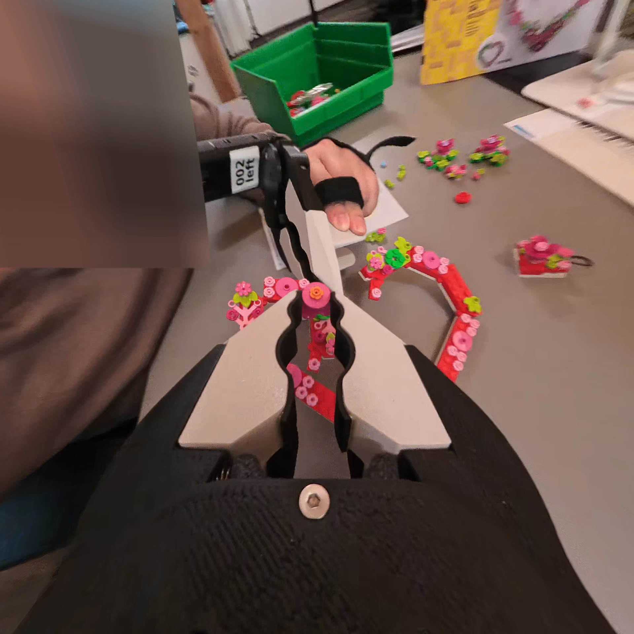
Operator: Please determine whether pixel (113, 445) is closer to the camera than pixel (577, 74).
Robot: yes
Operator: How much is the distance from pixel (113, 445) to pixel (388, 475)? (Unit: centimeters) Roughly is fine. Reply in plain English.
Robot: The distance from pixel (113, 445) to pixel (388, 475) is 31 centimetres.
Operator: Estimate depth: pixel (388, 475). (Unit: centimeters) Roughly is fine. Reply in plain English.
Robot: Seen from the camera, pixel (388, 475) lies at a depth of 6 centimetres.
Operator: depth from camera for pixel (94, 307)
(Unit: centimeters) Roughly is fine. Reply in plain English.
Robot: The camera sees pixel (94, 307) at a depth of 26 centimetres.
